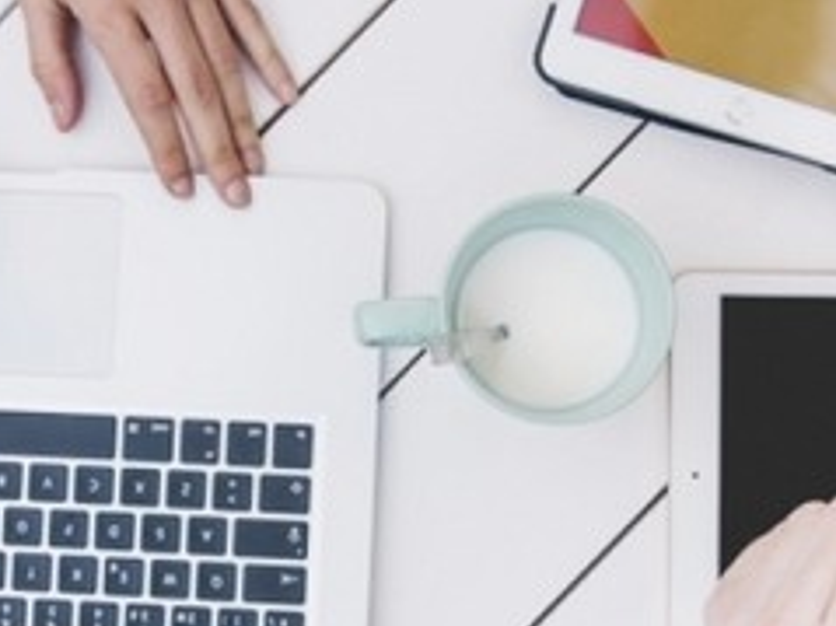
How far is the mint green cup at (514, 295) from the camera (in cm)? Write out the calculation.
Edge pixels: (356, 309), (672, 307)
Real span: about 15.1 cm
Span in the image = sqrt((672 - 356)^2 + (309 - 307)^2) = 316 px
Focal length: about 1870 px
Depth = focal length * real span / span in the image = 1870 * 15.1 / 316 = 89.4 cm
